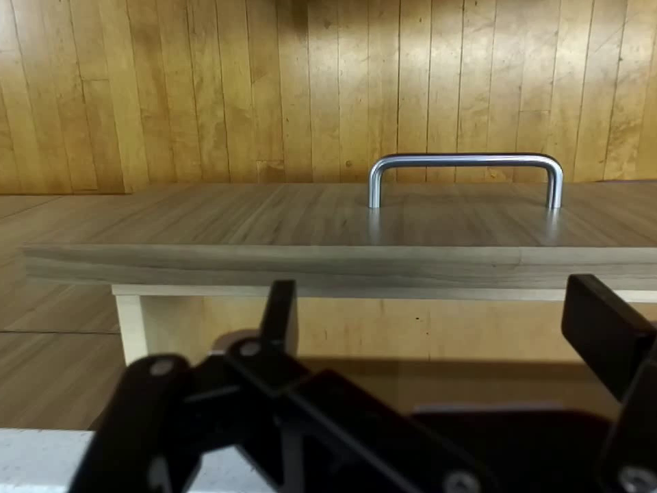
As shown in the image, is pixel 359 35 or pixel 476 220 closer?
pixel 476 220

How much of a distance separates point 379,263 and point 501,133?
81.4 cm

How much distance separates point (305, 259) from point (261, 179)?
0.806 m

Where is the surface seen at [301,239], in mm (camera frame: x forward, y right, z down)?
(237, -13, -3)

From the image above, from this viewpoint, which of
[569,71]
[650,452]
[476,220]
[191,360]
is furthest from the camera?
[569,71]

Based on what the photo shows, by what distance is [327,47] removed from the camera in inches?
37.36

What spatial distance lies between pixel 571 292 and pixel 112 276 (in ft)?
0.642

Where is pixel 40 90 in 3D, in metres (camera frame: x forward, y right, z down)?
(1.023, -0.582, -0.316)

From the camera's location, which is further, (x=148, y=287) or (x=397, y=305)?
(x=397, y=305)

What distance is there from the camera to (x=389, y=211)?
286 mm

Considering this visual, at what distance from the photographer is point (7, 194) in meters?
1.079

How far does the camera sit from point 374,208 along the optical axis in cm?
29.4

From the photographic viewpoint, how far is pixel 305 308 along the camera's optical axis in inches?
13.88

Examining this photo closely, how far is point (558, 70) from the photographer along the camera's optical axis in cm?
91.9

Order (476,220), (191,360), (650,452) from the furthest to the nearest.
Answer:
(191,360), (476,220), (650,452)

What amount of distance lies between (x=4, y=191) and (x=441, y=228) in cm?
112.3

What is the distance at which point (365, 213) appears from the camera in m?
0.281

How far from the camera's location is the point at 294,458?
0.100 m

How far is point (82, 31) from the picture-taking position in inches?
38.85

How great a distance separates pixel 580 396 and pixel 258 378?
0.318m

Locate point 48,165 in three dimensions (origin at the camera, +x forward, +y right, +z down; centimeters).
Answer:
(105.5, -58.2, -16.9)

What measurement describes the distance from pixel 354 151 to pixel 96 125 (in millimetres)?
527
